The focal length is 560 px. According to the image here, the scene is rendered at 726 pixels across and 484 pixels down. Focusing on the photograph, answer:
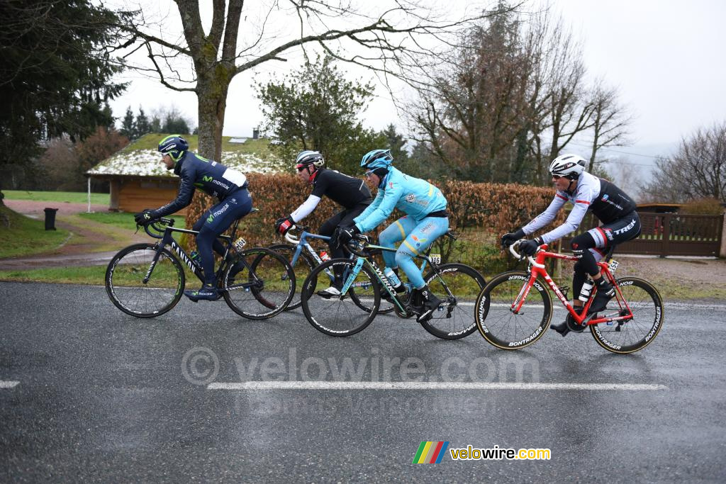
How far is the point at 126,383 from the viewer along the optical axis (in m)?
4.50

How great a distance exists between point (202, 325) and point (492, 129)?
25.8 meters

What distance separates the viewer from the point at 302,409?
4.07 meters

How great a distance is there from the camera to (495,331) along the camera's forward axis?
580 centimetres

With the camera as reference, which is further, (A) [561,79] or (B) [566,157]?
(A) [561,79]

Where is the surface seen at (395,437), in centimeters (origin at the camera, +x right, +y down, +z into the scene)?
(22, 129, 366)

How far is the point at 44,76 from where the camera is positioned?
17.1 m

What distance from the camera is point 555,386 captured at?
466 cm

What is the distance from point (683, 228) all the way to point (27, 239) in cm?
2327

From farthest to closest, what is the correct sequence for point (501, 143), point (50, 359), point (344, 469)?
point (501, 143)
point (50, 359)
point (344, 469)

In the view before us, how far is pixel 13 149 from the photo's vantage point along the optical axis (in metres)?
21.2

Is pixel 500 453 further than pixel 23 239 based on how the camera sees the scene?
No

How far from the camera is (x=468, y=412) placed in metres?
4.09

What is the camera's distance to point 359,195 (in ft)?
23.8

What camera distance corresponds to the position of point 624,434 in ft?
12.4

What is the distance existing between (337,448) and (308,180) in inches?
163

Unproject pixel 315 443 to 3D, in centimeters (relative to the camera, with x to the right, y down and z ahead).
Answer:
(-30, 129, 356)

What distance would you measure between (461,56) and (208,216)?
1116cm

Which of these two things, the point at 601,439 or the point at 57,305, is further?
the point at 57,305

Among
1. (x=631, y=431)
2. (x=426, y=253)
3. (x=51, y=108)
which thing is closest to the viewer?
(x=631, y=431)

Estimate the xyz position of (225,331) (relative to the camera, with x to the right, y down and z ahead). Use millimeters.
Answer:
(-1500, 985, 6086)

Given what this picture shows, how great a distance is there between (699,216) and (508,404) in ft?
57.8

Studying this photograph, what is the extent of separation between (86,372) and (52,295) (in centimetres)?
358
